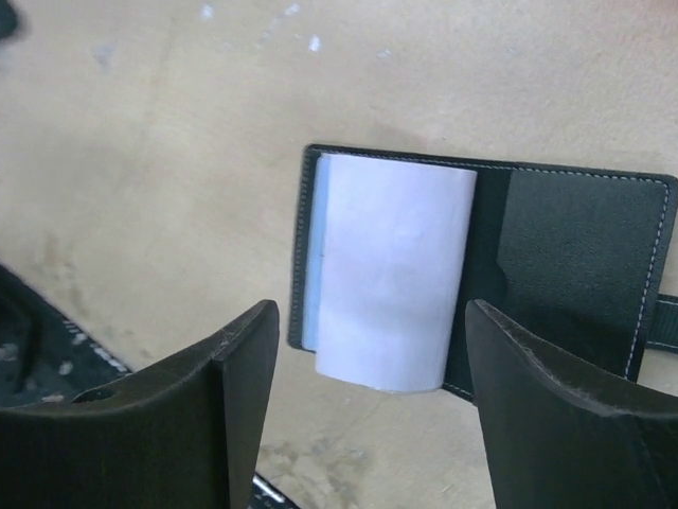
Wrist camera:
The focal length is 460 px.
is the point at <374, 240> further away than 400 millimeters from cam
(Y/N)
N
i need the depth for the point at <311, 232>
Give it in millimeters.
220 millimeters
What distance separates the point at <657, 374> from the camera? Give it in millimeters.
167 millimeters
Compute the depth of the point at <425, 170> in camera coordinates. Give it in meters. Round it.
0.18 meters
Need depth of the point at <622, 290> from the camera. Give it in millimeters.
156 millimeters
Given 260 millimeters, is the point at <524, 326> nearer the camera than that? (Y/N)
Y
